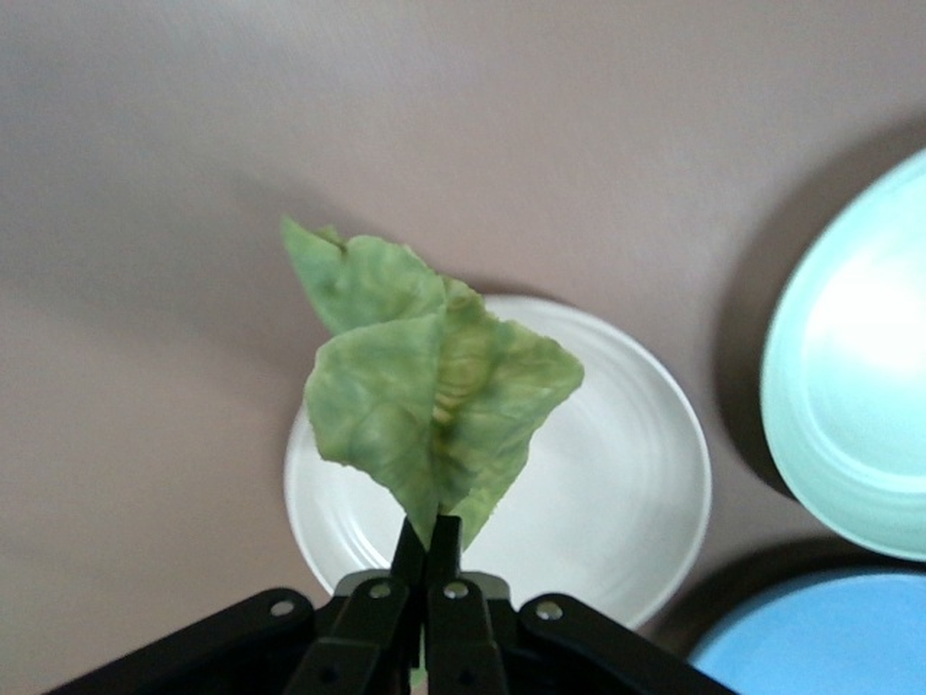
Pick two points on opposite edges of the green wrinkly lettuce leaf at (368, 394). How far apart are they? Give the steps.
Physical span: about 5.3 cm
Edge pixels: (326, 458), (448, 278)
Span in the image = sqrt((448 - 326)^2 + (458 - 278)^2) = 217 px
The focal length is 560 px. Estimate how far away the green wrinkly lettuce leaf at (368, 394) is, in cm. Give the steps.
Distance from the camera = focal length * physical span / span in the image = 560 * 5.3 / 217 = 13.7 cm
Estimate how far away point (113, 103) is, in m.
0.237
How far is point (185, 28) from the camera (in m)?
0.228
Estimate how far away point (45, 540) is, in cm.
30.8
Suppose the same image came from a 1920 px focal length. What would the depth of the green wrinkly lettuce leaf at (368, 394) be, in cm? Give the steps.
Distance from the camera = focal length * physical span / span in the image = 1920 * 5.3 / 217 = 46.9 cm
